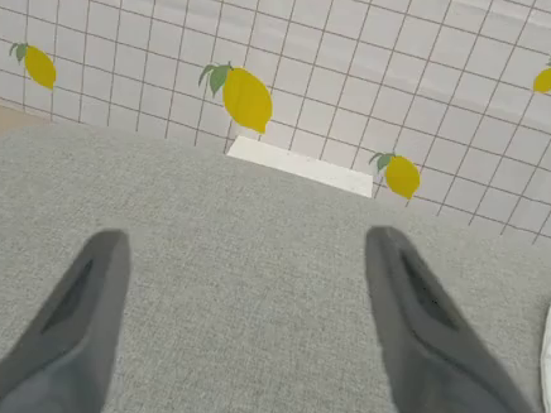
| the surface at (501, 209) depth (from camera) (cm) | 97 |
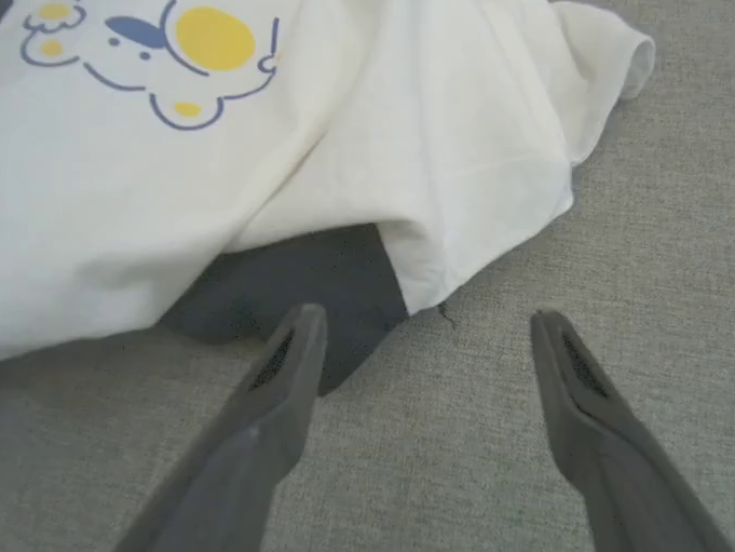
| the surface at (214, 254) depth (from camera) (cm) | 14 |
